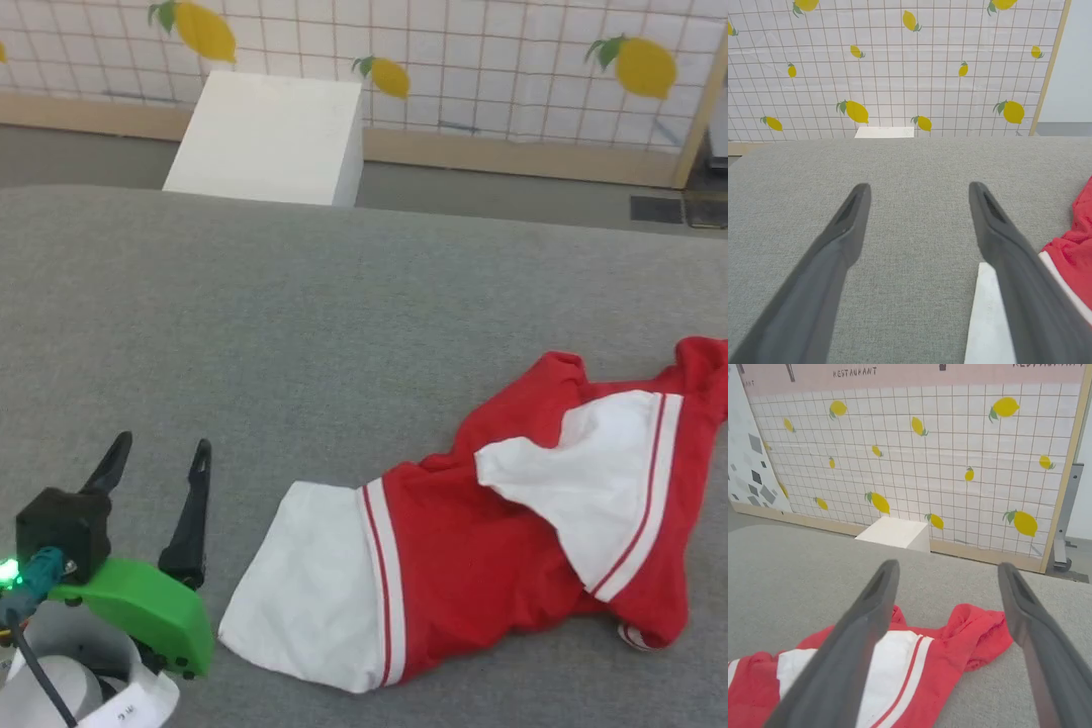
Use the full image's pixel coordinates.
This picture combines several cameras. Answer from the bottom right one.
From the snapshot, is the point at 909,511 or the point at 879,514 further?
the point at 879,514

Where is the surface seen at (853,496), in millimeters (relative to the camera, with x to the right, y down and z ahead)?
(-247, -221, 1146)

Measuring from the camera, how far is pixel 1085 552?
971 mm

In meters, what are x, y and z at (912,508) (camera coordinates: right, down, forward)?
(0.012, -0.153, 1.030)

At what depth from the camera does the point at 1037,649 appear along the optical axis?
6.6 cm

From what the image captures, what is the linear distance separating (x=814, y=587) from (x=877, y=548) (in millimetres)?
139

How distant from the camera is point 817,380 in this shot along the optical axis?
914 mm

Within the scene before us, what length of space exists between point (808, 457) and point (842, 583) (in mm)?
927

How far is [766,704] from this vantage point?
0.822 feet

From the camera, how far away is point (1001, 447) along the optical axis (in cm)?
74.0

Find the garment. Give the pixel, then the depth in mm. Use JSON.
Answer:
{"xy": [970, 637], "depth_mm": 233}

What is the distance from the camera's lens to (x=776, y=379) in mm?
991

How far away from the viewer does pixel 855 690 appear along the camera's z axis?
6.7 centimetres

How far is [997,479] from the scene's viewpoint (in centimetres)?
79.8

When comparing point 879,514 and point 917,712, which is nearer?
point 917,712

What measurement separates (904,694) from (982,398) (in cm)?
76.5

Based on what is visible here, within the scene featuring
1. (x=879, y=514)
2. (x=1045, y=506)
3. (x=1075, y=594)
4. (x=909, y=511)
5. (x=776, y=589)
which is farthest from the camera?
(x=879, y=514)

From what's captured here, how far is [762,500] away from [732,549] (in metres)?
1.090
